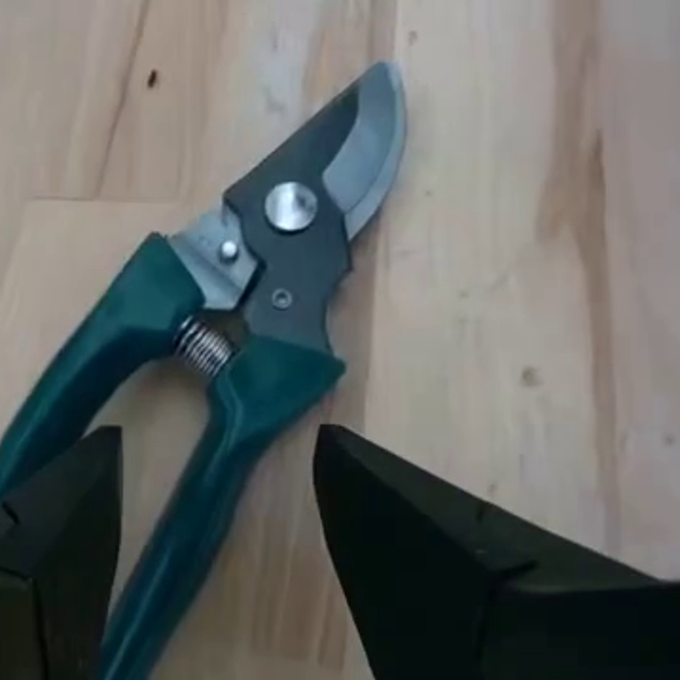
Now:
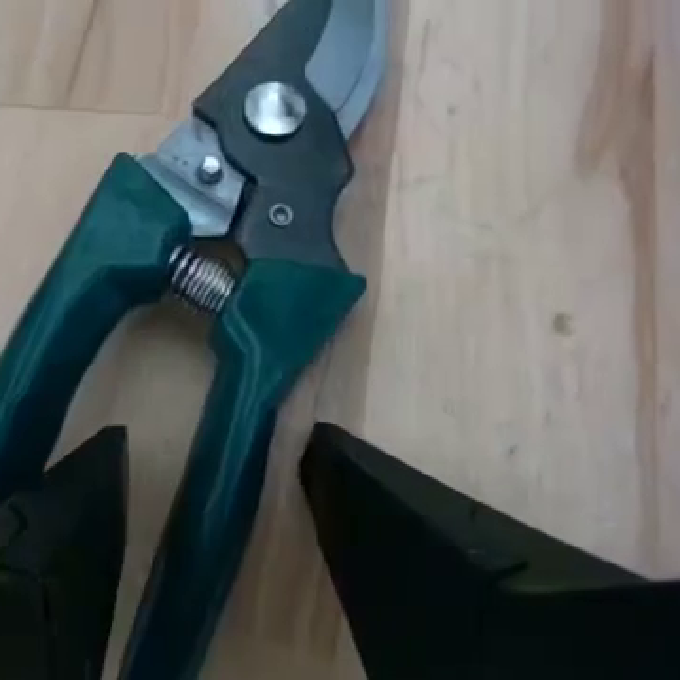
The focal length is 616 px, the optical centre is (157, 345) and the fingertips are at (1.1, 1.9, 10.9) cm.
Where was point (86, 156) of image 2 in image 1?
[115, 239]
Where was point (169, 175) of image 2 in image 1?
[193, 253]
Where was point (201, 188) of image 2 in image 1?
[219, 266]
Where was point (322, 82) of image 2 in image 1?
[337, 187]
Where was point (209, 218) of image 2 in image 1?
[220, 294]
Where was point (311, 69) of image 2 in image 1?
[328, 175]
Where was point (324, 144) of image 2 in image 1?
[330, 241]
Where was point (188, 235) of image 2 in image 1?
[200, 307]
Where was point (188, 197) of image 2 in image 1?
[205, 274]
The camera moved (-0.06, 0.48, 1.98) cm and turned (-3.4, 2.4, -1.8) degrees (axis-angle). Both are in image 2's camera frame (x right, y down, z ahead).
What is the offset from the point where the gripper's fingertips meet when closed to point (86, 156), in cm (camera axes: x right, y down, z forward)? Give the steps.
Same point in image 1: (115, 239)
Lens distortion: small
Without the rotation = (115, 239) rotated by (3.4, -2.4, 1.8) degrees = (92, 199)
Parallax in y = 199 - 156 = 43 px
Pixels from centre = 199 - 345 = -146 px
Depth = (focal length * move down - pixels from centre * move ahead) / parallax = (616 * 0.48 - (-146) * 1.98) / 43 = (295.68 - (-289.08)) / 43 = 584.76 / 43 = 13.6 cm
Right of the camera = (x - centre x) * depth / focal length = (86 - 157) * 13.6 / 616 = -1.6 cm
Down from the camera = (y - centre y) * depth / focal length = (156 - 345) * 13.6 / 616 = -4.2 cm
Offset = (right, down, depth) - fingertips = (-1.6, -4.2, 13.6) - (1.1, 1.9, 10.9) = (-2.7, -6.1, 2.7) cm
Would closing now pinch that exact spot? no
